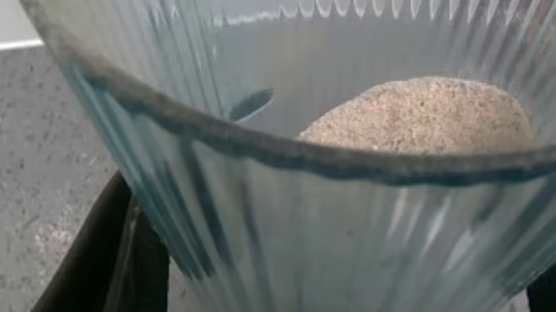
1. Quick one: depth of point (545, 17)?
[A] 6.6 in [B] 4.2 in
[B] 4.2 in
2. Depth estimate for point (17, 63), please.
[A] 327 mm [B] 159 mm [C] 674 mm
[A] 327 mm
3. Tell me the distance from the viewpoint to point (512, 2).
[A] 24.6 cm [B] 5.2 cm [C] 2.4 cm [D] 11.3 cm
[D] 11.3 cm
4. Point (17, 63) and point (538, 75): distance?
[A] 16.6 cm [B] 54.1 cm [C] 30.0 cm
[C] 30.0 cm
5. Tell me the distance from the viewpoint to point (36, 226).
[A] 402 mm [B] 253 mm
[B] 253 mm
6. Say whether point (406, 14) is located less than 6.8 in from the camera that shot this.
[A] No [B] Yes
[B] Yes
